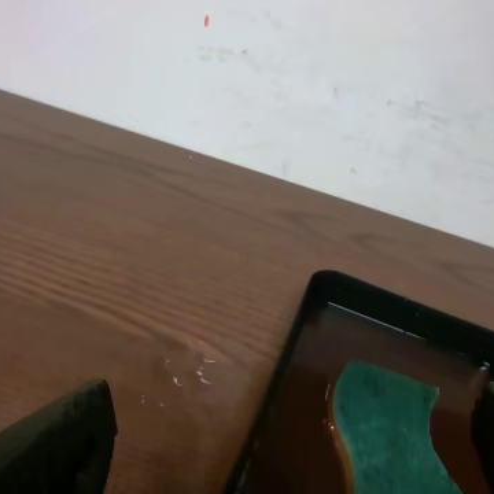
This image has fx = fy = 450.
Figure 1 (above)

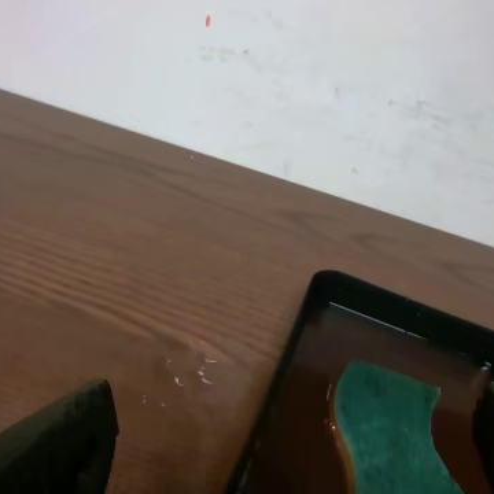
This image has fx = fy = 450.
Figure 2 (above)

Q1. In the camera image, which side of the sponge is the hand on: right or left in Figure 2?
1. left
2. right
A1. 1

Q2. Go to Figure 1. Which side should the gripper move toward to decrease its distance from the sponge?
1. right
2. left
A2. 1

